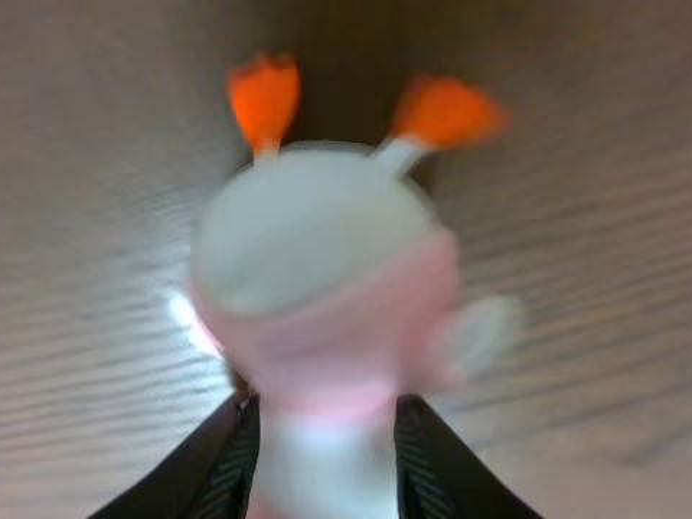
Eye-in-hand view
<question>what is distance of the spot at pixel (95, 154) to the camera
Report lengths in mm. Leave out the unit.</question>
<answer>115</answer>
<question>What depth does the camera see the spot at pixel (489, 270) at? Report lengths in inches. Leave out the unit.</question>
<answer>5</answer>
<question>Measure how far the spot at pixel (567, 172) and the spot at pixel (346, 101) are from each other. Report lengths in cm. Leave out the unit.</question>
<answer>6</answer>
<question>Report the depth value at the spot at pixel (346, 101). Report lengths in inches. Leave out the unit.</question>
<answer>4</answer>
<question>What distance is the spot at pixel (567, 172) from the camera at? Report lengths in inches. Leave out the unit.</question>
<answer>5</answer>
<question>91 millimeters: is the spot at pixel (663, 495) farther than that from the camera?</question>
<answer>yes</answer>
